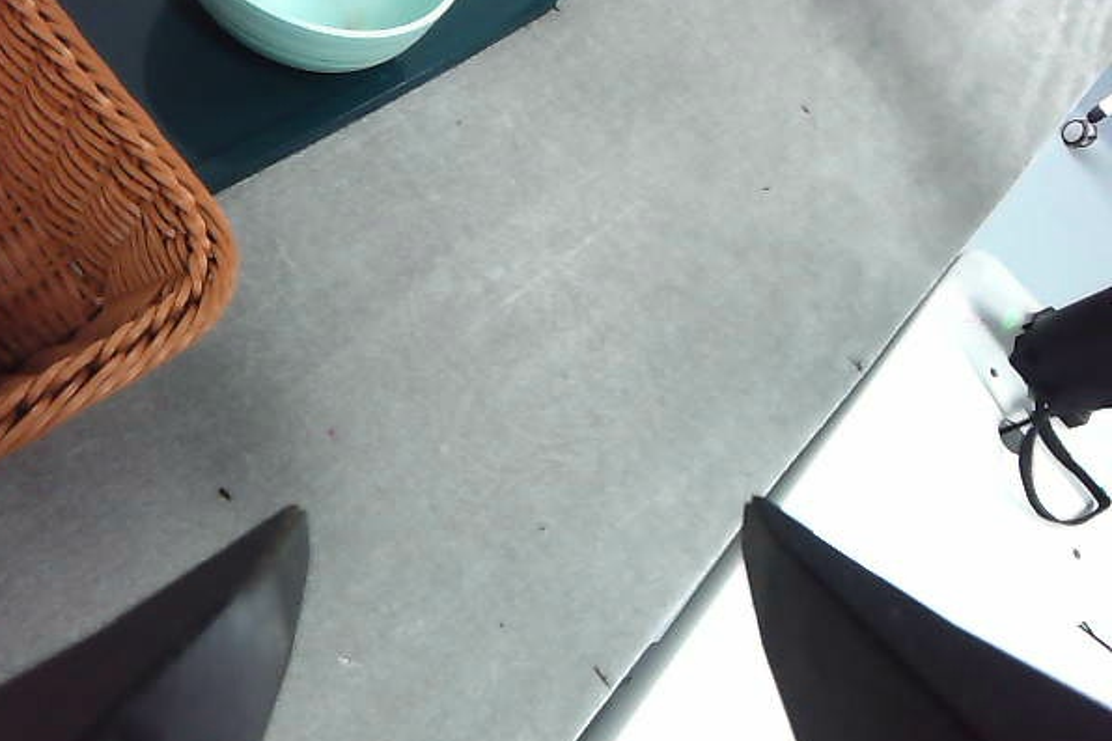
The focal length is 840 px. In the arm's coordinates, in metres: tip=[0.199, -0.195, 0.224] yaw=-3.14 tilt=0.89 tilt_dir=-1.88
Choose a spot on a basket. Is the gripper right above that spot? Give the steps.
Basket: pixel (94, 247)
Going straight down, the gripper lands at: (323, 664)
Error right in the image ≈ -0.096 m
Error up in the image ≈ 0.125 m
Image right, in the arm's axes = (cos(yaw), sin(yaw)) = (cos(-3.14), sin(-3.14)) = (-1.000, -0.002)
Image up, in the arm's axes = (-sin(yaw), cos(yaw)) = (0.002, -1.000)
Move = error right · image right + error up · image up = -0.096 · (-1.000, -0.002) + 0.125 · (0.002, -1.000) = (0.096, -0.125) m
Target = tip + move = (0.199, -0.195) + (0.096, -0.125) = (0.295, -0.320) m
Distance to move = √(0.096² + (-0.125)²) = 0.158 m
Lined up (within 0.02 m)? 0.158 ≥ 0.02, so no
